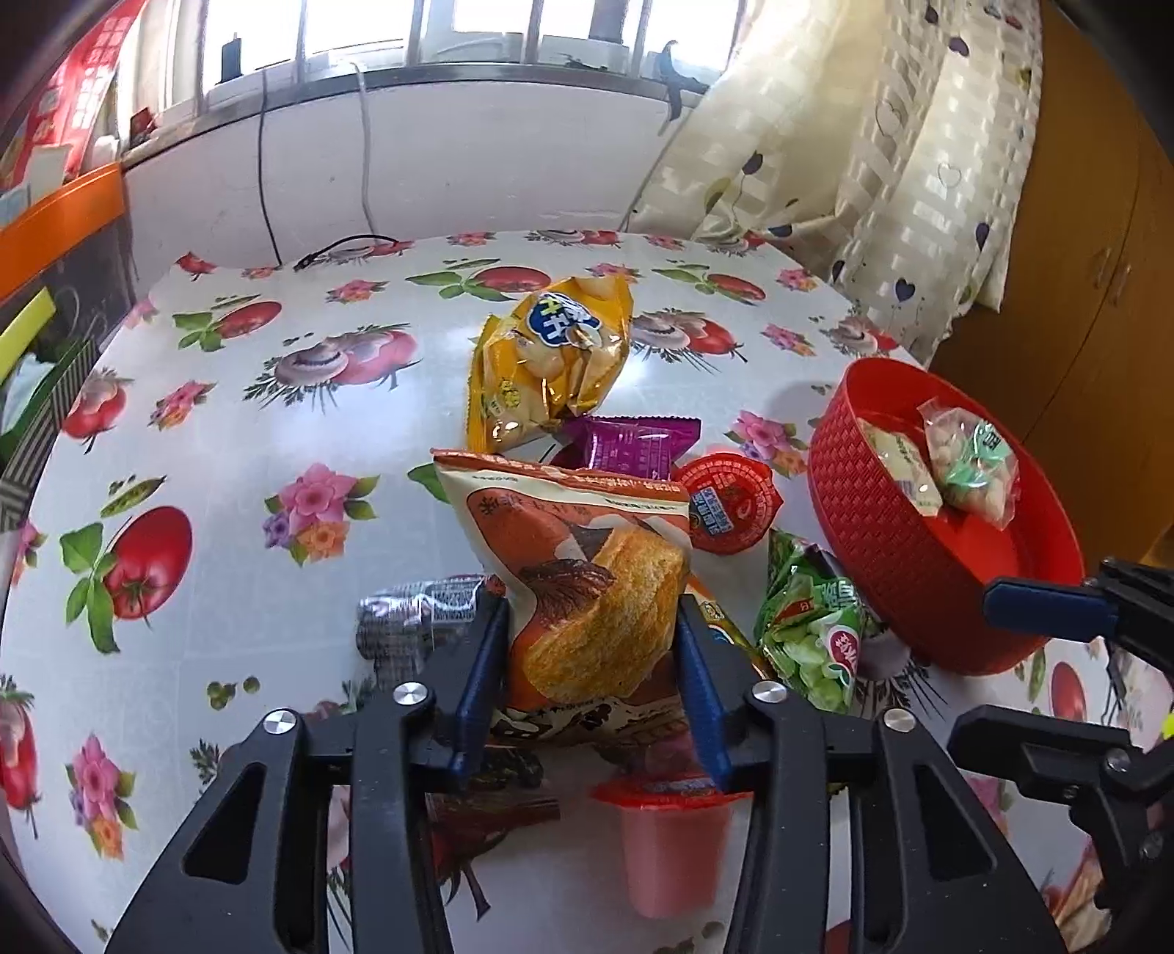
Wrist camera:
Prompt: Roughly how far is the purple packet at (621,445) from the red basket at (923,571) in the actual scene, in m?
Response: About 0.143 m, straight-line.

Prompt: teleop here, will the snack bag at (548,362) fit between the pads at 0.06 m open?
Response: no

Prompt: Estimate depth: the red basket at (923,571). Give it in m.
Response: Maybe 0.149 m.

